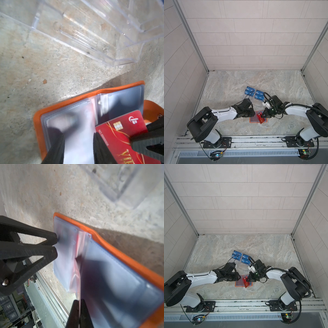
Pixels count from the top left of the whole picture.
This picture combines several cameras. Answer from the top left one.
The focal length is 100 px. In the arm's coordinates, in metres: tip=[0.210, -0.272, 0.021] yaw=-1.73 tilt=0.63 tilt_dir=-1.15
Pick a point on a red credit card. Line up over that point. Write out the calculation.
Red credit card: pixel (121, 129)
Spot straight below the gripper: (69, 129)
Error right in the image ≈ 0.059 m
Error up in the image ≈ -0.009 m
Image right, in the arm's axes = (cos(yaw), sin(yaw)) = (cos(-1.73), sin(-1.73)) = (-0.159, -0.987)
Image up, in the arm's axes = (-sin(yaw), cos(yaw)) = (0.987, -0.159)
Move = error right × image right + error up × image up = 0.059 × (-0.159, -0.987) + (-0.009) × (0.987, -0.159) = (-0.018, -0.057) m
Target = tip + move = (0.210, -0.272) + (-0.018, -0.057) = (0.192, -0.329) m
Distance to move = √((-0.018)² + (-0.057)²) = 0.060 m
Lined up before moving (within 0.02 m)? 0.060 ≥ 0.02, so no
